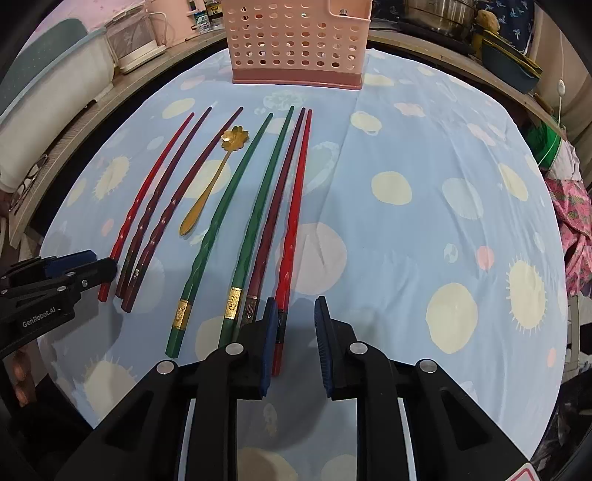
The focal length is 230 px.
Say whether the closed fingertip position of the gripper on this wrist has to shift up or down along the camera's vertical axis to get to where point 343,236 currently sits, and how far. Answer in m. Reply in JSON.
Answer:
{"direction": "up", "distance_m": 0.045}

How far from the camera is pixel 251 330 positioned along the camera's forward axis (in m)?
0.088

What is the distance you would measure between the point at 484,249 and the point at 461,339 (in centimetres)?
7.6

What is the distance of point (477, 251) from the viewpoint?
139 millimetres

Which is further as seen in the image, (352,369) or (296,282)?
(296,282)

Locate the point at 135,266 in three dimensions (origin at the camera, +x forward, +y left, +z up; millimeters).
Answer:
(150, 129, -14)

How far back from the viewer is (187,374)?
67 mm

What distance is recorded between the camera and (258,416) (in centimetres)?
10.5

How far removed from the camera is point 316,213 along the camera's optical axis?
15.9 cm

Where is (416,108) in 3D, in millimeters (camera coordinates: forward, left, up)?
(220, -149, 175)

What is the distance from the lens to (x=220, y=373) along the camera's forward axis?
62 millimetres

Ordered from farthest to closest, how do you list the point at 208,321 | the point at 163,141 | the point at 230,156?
the point at 163,141
the point at 230,156
the point at 208,321

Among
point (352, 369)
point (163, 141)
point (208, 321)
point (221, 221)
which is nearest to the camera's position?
point (352, 369)

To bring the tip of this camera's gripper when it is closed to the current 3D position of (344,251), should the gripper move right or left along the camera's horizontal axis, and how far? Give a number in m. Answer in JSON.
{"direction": "right", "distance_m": 0.029}

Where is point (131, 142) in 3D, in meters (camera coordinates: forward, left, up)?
(0.227, 0.227, 0.144)

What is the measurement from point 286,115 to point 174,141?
12.9 cm

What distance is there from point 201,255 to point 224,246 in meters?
0.018

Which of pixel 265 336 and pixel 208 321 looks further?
pixel 208 321

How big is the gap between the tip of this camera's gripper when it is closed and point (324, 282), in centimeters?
2.4

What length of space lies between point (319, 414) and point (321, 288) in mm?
77

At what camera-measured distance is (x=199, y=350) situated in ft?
0.405

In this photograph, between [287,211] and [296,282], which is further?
[287,211]

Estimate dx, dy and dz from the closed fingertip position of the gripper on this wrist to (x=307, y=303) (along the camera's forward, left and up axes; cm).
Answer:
(0.5, -0.5, 0.4)

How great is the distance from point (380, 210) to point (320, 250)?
54 millimetres

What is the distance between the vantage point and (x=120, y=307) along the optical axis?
136mm

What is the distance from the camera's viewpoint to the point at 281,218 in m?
0.159

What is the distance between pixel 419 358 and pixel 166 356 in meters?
0.161
